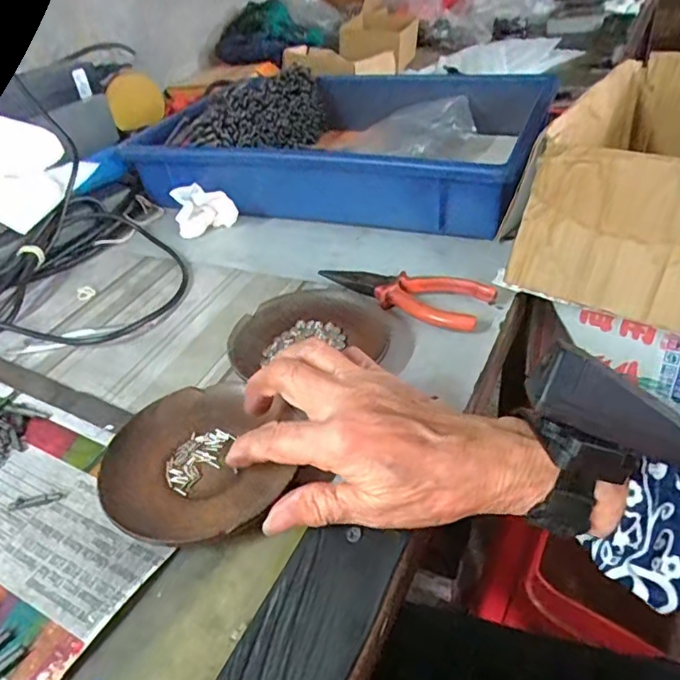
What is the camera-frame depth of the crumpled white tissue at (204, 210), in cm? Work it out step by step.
Edge pixels: (175, 220), (234, 203)
Real size across the line of sight ≈ 6.4 cm
Size in the image = √((234 - 175)² + (220 - 203)²) = 61 px
Focal length ≈ 570 px
Distance from the camera = focal length · real size / size in the image = 570 · 6.4 / 61 = 59.8 cm
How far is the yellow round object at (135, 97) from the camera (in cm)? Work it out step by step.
Edge pixels: (126, 70), (144, 127)
Real size across the line of sight ≈ 7.7 cm
Size in the image = √((144 - 126)² + (127 - 70)²) = 60 px
Distance from the camera = focal length · real size / size in the image = 570 · 7.7 / 60 = 73.2 cm
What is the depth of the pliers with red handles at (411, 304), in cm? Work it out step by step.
Edge pixels: (330, 270), (492, 304)
Real size across the line of sight ≈ 13.3 cm
Size in the image = √((492 - 330)² + (304 - 270)²) = 166 px
Distance from the camera = focal length · real size / size in the image = 570 · 13.3 / 166 = 45.7 cm
